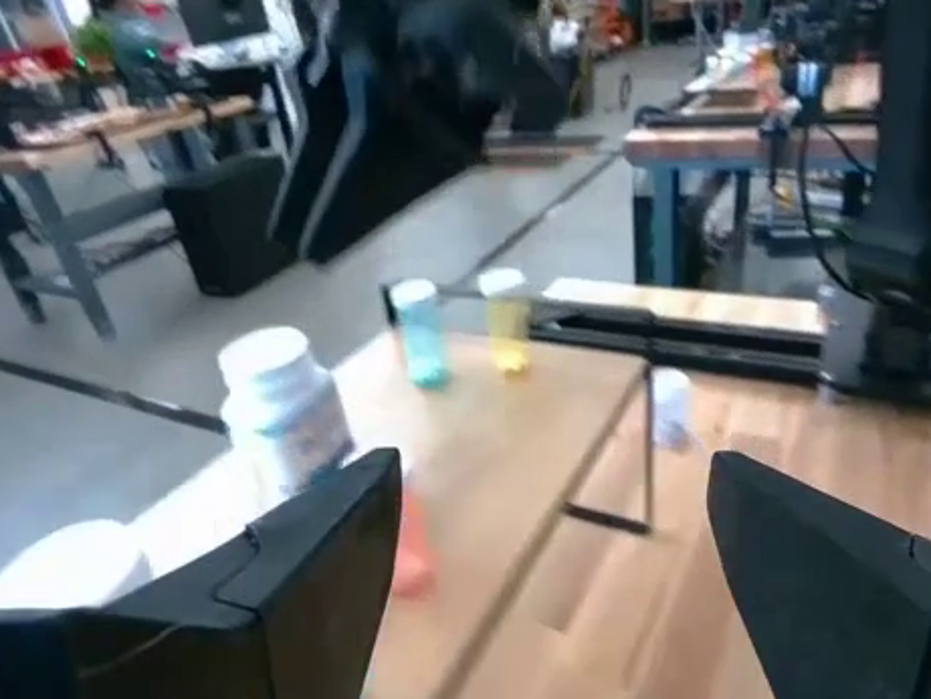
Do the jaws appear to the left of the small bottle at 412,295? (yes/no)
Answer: no
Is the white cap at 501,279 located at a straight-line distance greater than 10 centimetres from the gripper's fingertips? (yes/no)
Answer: yes
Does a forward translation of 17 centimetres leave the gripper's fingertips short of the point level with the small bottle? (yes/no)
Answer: yes
